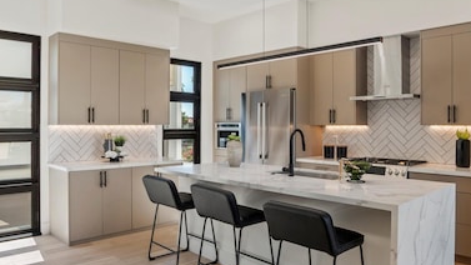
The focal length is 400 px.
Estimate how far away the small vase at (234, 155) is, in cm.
385.7
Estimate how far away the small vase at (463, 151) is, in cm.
415.2
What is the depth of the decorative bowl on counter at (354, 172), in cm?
298.8
